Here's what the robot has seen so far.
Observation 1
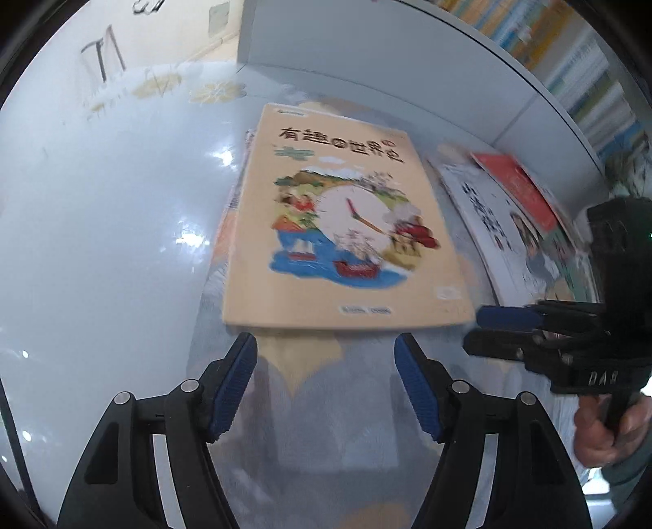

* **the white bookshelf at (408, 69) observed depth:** 276 mm.
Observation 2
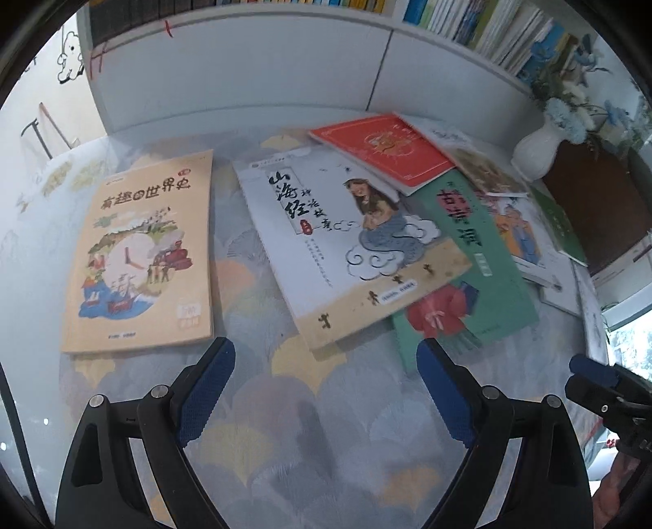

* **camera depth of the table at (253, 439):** 149 mm.
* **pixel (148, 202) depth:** 214 mm.
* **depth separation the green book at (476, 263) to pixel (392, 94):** 131 mm.
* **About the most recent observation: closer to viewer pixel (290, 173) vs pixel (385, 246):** Pixel (385, 246).
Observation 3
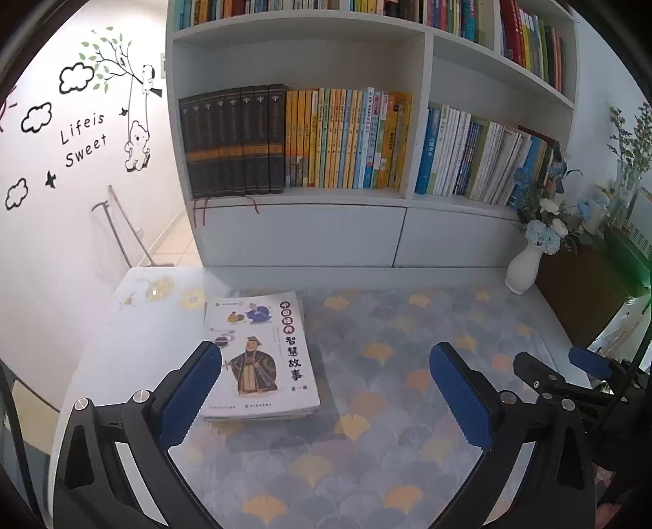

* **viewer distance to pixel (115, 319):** 439 mm.
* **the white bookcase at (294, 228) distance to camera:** 543 mm.
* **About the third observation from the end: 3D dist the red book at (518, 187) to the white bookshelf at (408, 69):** 256 mm.
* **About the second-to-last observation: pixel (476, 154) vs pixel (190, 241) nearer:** Pixel (190, 241).
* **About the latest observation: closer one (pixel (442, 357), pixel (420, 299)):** Pixel (442, 357).
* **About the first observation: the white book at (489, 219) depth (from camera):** 242 mm.
